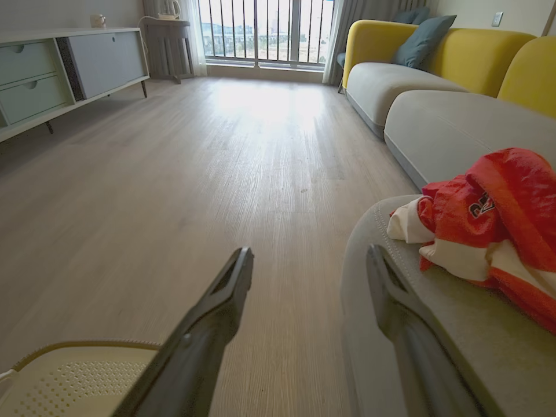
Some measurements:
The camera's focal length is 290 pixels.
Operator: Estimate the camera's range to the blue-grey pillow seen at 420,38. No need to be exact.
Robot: Roughly 207 cm from the viewpoint.
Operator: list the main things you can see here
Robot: sofa, cushions, garment, basket, cabinet, side table, curtains, window, gripper
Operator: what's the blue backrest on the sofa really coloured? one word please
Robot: yellow
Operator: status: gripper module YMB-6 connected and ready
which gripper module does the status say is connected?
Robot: module YMB-6
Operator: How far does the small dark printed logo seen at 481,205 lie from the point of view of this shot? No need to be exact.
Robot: About 27 cm from the camera.
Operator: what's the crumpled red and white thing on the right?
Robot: it looks like a piece of clothing or fabric with dark lettering on it.
